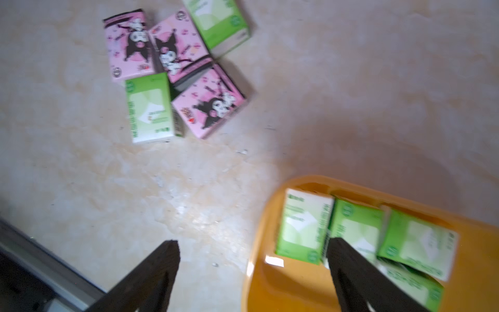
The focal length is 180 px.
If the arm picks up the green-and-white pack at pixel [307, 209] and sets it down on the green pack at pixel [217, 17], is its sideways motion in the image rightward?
no
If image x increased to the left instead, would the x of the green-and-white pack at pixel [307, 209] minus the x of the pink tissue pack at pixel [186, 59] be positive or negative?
negative
